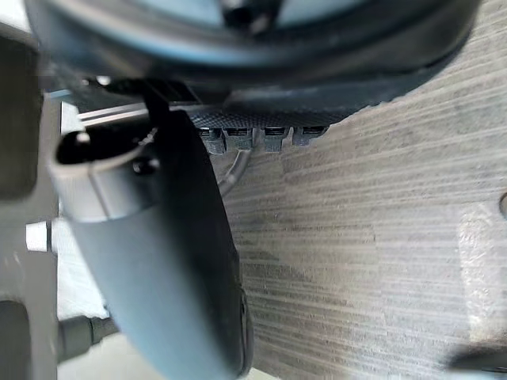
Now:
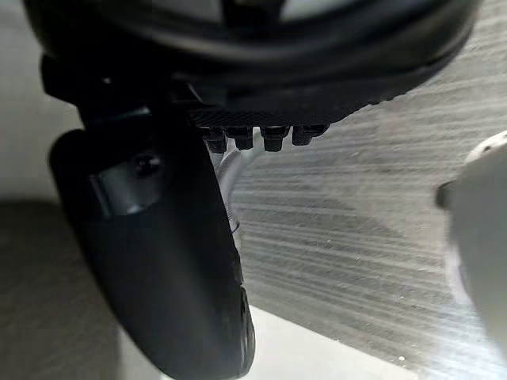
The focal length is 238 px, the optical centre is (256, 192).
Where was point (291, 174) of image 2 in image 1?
[235, 231]
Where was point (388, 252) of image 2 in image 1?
[305, 295]
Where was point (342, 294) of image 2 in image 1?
[279, 334]
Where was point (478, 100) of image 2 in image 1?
[346, 178]
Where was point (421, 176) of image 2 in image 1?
[318, 234]
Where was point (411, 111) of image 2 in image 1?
[306, 185]
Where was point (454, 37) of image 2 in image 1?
on the gripper
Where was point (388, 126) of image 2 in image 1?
[293, 195]
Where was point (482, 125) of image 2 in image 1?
[350, 196]
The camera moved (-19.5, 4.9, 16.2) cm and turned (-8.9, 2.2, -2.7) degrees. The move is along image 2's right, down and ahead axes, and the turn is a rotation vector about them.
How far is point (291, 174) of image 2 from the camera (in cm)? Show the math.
Match in image 1: (235, 231)
Lens distortion: small
With the camera's turn undone = (235, 231) rotated by (8.9, -2.2, 2.7) degrees = (225, 193)
Shift in x = 225 - 291 = -66 px
Pixels from centre = 225 - 256 = -31 px
Depth = (focal length · move right - pixels from centre · move ahead) / shift = (238 · (-19.5) - (-31) · 16.2) / (-66) = (-4641 - (-502.2)) / (-66) = -4138.8 / (-66) = 62.7 cm
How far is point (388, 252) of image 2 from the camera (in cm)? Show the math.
Match in image 1: (305, 295)
Lens distortion: small
With the camera's turn undone = (305, 295) rotated by (8.9, -2.2, 2.7) degrees = (289, 255)
Shift in x = 289 - 388 = -99 px
Pixels from centre = 289 - 256 = 33 px
Depth = (focal length · move right - pixels from centre · move ahead) / shift = (238 · (-19.5) - 33 · 16.2) / (-99) = (-4641 - 534.6) / (-99) = -5175.6 / (-99) = 52.3 cm
